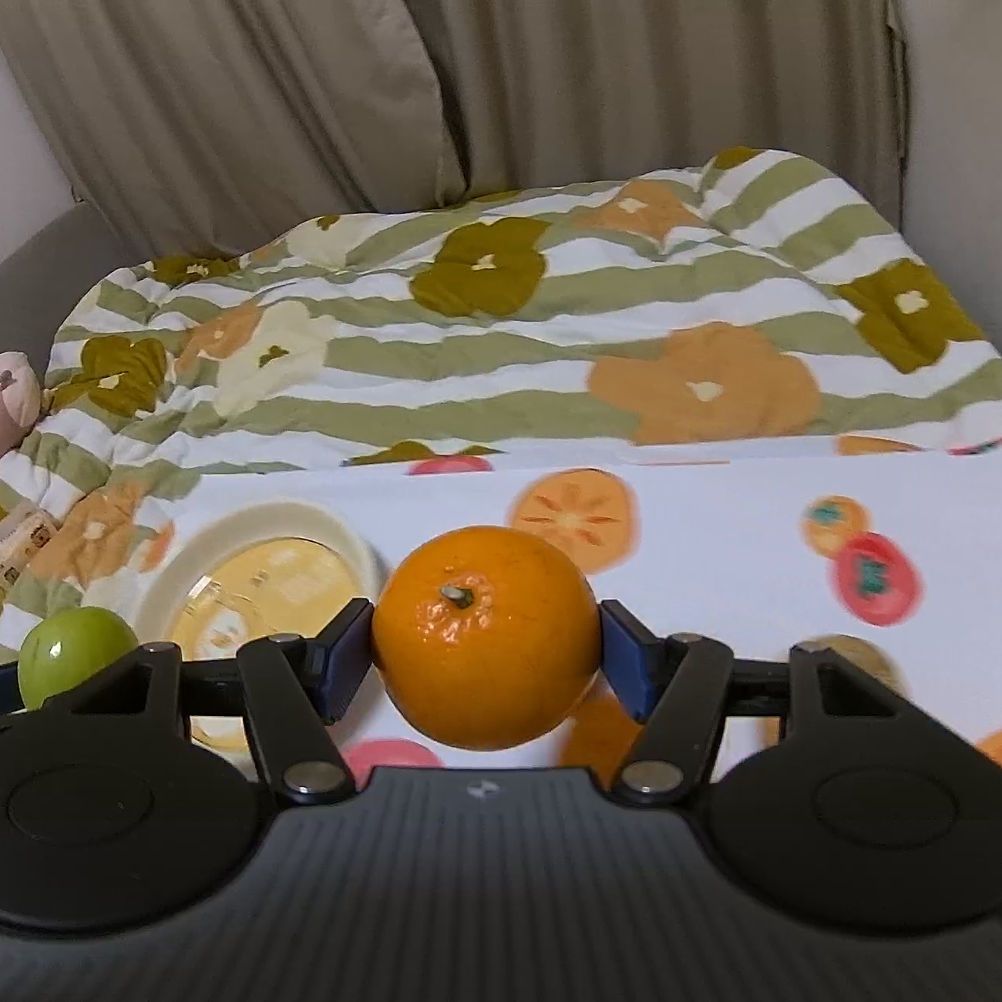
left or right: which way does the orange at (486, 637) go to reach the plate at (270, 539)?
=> Left.
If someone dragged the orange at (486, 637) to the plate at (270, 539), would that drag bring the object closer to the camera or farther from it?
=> Farther.
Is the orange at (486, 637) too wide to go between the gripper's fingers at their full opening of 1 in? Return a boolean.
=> True
